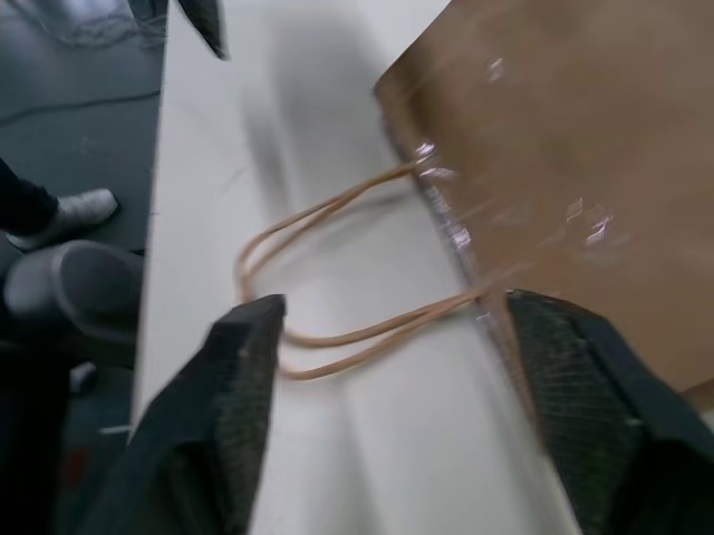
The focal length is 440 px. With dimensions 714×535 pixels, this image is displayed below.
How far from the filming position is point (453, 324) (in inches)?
7.10

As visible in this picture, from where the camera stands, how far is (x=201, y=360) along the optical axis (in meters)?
0.072

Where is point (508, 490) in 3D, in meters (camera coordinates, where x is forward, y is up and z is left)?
(0.150, -0.077, -0.054)

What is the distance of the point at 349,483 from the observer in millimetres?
153

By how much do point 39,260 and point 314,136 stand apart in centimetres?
24.2

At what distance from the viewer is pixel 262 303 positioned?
94 millimetres

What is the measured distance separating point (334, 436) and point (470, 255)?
9.4 cm

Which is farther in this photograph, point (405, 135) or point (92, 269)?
point (92, 269)

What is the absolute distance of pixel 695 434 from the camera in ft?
0.188

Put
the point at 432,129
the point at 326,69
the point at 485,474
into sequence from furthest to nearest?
the point at 326,69 → the point at 432,129 → the point at 485,474

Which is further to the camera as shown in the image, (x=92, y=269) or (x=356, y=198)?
(x=92, y=269)

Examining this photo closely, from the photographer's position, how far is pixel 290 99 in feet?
0.882

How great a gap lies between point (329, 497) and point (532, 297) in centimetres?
10.4

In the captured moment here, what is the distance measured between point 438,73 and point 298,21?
0.155m

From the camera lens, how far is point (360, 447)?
0.520 feet

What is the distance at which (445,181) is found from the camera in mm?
207

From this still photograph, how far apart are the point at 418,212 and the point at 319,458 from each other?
12.2 centimetres

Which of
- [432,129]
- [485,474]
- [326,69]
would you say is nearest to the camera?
[485,474]

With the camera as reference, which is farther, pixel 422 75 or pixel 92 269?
pixel 92 269

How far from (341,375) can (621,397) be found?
0.119 meters

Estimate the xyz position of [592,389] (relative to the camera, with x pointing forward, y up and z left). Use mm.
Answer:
(68, -19, -38)

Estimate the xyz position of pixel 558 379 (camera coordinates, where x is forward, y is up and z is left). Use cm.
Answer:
(7.8, -2.0, -3.7)

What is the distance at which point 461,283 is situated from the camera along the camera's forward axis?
19.2 centimetres
